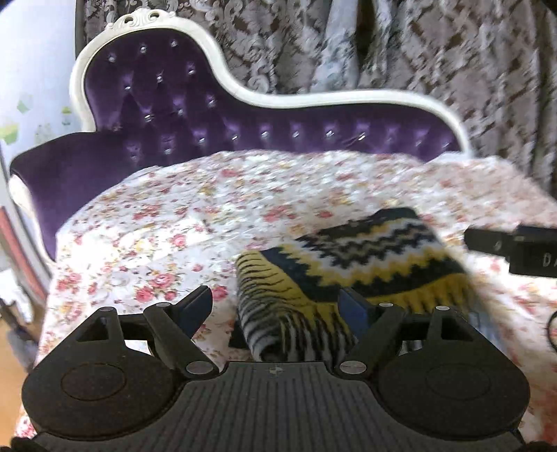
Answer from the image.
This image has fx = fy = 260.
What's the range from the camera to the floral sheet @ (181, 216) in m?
0.380 m
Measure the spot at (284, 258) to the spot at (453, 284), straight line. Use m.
0.148 m
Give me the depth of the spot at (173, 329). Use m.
0.078 m
